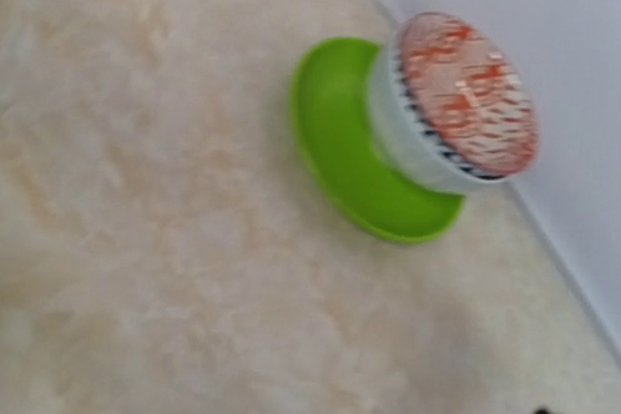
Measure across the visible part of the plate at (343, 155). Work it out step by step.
Physical span: about 14.4 cm
Opposite edges: (311, 48), (419, 242)
Span in the image = sqrt((419 - 311)^2 + (242 - 48)^2) = 222 px
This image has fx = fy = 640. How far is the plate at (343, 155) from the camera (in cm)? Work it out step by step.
Distance from the camera = focal length * physical span / span in the image = 640 * 14.4 / 222 = 41.5 cm
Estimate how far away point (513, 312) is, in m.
0.430
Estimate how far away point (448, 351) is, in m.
0.384
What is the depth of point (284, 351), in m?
0.329
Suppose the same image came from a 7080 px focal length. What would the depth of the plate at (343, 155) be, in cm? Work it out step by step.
Distance from the camera = focal length * physical span / span in the image = 7080 * 14.4 / 222 = 459.2 cm
